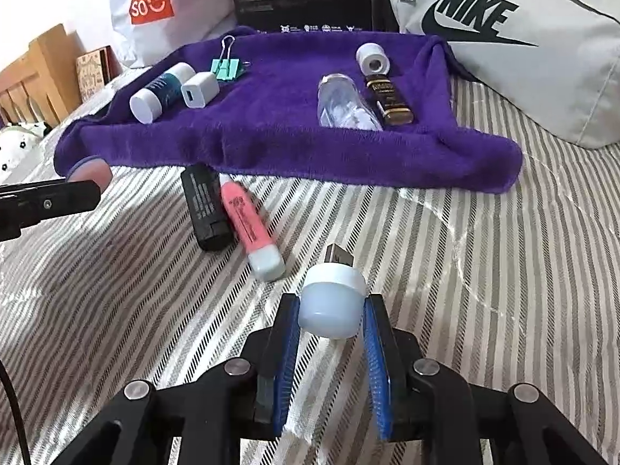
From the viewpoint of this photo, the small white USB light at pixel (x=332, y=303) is 0.105 m away.
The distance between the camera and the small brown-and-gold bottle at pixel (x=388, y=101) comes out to 0.251 m.
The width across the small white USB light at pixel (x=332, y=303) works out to 0.022 m.
